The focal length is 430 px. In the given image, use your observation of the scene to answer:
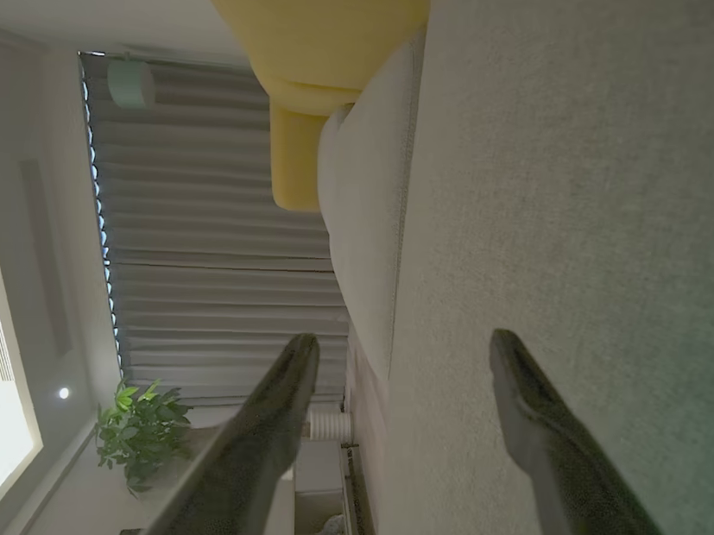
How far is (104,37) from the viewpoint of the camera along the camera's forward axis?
2.756 meters

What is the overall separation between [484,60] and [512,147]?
0.207 ft

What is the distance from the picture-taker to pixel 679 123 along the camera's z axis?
0.337 ft

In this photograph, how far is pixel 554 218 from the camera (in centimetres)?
15.0

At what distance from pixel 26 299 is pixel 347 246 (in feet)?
10.615

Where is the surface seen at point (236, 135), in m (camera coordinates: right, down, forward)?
(-0.936, -1.034, 3.571)

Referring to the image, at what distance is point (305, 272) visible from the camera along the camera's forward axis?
3.892 m

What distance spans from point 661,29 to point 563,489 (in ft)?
0.397

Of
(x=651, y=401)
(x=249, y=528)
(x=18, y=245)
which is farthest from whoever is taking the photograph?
(x=18, y=245)

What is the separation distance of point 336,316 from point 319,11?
3438 mm

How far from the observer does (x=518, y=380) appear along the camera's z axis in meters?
0.082

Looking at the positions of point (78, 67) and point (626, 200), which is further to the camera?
point (78, 67)

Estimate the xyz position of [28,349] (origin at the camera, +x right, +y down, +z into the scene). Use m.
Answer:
(-2.357, 0.599, 3.185)

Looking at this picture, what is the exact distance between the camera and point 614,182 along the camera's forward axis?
0.404 feet

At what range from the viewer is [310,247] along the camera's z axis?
12.606ft

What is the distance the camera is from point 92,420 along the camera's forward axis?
3.911m

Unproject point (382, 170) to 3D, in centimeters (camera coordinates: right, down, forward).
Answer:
(3.8, -14.3, 64.9)

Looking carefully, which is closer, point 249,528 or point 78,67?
point 249,528

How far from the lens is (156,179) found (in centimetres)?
360.0

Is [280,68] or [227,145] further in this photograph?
[227,145]

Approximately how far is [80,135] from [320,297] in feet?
7.189

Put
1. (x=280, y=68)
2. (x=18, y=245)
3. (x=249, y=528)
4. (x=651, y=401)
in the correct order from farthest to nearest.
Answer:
(x=18, y=245) → (x=280, y=68) → (x=651, y=401) → (x=249, y=528)

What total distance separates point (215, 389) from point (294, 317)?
104.6 centimetres
